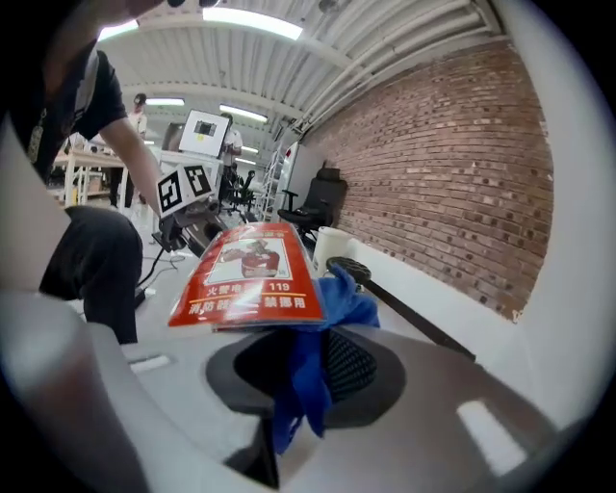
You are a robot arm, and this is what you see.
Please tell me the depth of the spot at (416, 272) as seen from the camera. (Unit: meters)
Approximately 0.918 m
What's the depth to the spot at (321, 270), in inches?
Approximately 53.9 in
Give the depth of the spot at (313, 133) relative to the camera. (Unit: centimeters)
Approximately 314.7 cm
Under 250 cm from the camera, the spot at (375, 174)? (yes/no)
Yes
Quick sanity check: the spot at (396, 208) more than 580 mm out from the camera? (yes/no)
Yes
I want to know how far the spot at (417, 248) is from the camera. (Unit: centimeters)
Approximately 93.9 cm
